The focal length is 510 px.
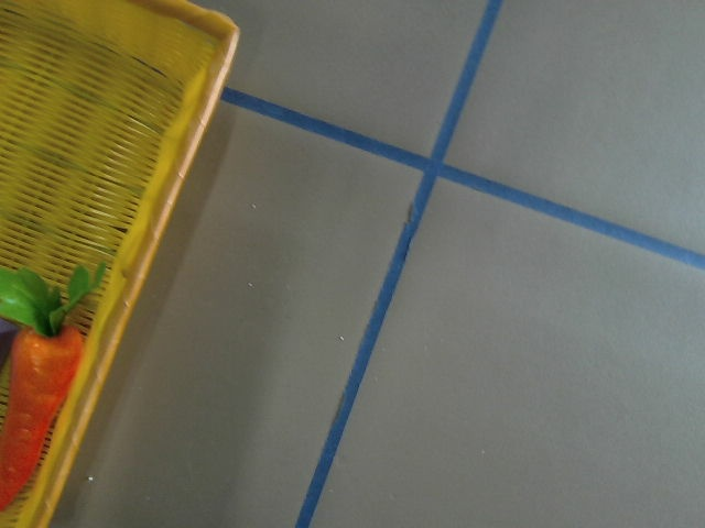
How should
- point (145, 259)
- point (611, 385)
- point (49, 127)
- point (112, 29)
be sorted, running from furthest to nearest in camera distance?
point (611, 385), point (49, 127), point (112, 29), point (145, 259)

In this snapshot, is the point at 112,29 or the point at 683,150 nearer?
the point at 112,29

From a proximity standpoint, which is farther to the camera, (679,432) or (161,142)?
(679,432)

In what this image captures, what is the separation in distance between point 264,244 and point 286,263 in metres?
0.02

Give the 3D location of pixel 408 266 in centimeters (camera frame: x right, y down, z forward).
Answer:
(3.9, 0.3, 36.9)

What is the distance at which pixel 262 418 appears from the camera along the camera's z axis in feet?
1.22

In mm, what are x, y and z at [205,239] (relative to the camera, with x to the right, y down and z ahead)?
(-105, -16, 362)

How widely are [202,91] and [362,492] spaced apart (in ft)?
0.98

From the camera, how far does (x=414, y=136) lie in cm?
36.3

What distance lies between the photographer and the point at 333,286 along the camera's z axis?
0.37m

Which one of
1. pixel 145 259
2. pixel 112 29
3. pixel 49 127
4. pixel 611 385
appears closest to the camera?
pixel 145 259

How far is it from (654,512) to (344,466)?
238 mm

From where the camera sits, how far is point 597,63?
1.190 feet

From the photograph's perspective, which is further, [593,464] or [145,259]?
[593,464]

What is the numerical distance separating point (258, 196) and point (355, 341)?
0.412ft

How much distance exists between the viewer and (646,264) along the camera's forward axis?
37.2cm

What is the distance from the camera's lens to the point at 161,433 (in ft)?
1.22

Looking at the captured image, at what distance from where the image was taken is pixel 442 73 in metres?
0.36

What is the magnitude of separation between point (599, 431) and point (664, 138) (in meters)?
0.22

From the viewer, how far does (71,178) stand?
0.35 meters

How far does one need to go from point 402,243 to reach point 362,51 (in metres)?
0.14

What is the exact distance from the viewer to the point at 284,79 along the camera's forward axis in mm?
357

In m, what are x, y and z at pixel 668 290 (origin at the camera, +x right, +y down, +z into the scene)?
(0.231, 0.021, 0.373)
